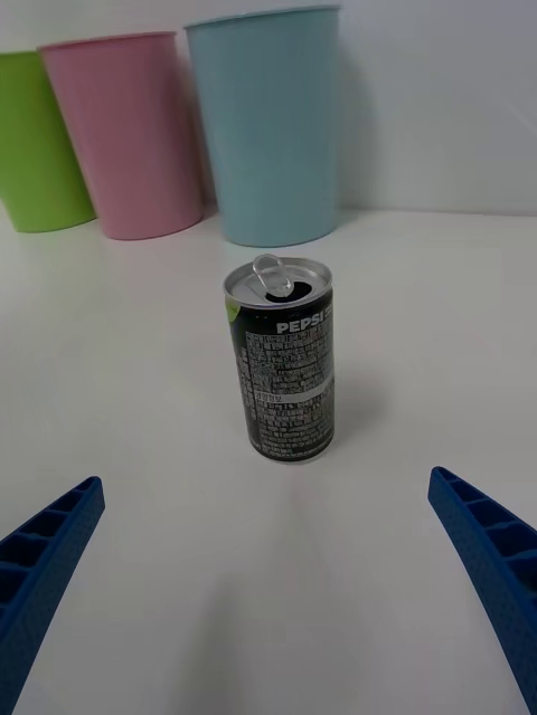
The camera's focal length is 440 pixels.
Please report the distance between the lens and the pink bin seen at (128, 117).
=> About 50.5 centimeters.
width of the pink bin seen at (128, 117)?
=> About 14.7 centimeters.
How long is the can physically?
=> About 11.0 centimeters.
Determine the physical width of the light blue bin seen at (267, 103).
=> About 13.9 centimeters.
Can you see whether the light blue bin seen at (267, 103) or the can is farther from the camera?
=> The light blue bin.
